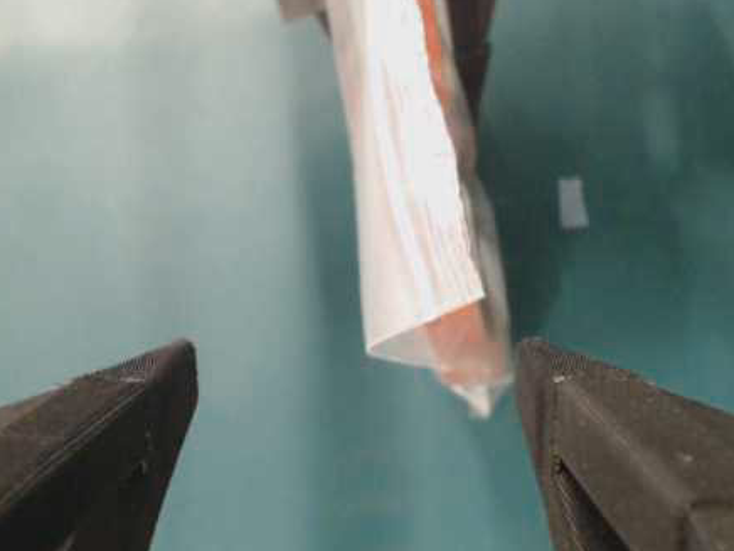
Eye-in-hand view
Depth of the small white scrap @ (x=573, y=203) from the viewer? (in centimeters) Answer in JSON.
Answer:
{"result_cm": 39.4}
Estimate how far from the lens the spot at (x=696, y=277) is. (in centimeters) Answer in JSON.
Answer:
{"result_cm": 38.0}
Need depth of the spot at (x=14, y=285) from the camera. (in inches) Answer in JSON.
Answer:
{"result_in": 16.5}
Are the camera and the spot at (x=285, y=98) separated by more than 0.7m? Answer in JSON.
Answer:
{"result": false}
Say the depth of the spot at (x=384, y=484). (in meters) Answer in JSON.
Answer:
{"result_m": 0.378}
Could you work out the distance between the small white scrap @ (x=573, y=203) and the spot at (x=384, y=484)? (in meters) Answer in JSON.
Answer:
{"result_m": 0.120}
